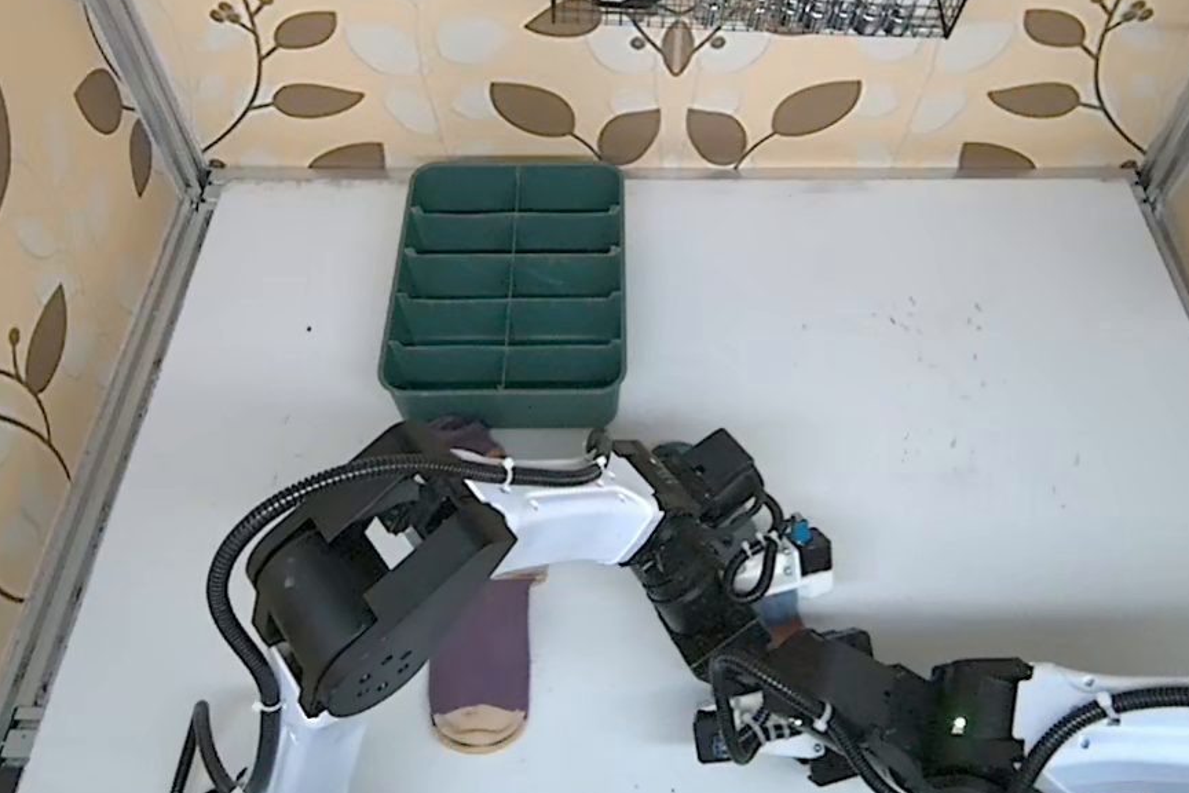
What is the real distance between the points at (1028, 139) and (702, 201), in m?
0.399
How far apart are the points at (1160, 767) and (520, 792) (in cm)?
49.0
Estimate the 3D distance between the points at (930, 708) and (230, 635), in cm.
42.8
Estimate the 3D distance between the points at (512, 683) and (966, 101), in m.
0.809
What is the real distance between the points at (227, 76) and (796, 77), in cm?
64.8
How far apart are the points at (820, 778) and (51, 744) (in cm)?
62.2
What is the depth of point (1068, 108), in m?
1.191
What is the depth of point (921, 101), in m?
1.181
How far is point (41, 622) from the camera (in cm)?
93.0
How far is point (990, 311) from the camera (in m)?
1.098
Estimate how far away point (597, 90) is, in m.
1.169
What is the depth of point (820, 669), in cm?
63.3
